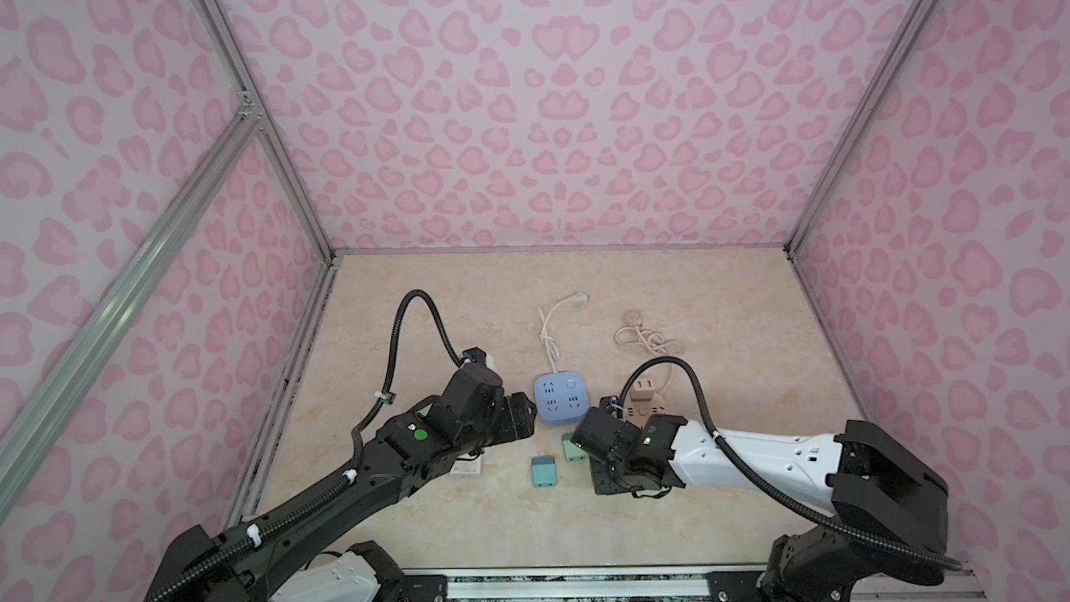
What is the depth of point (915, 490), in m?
0.462
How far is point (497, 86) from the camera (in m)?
0.952
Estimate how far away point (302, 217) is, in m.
1.156
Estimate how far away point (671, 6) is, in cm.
85.3
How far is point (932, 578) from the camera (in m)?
0.428
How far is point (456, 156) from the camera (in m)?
1.070
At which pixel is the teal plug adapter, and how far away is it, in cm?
(545, 470), 86.2 cm
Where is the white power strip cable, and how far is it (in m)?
(578, 297), 1.112 m
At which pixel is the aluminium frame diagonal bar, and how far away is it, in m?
(38, 411), 0.532 m
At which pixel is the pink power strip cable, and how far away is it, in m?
(630, 325), 1.056 m
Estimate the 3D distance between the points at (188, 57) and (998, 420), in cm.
138.7
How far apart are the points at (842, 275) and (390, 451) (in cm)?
103.4
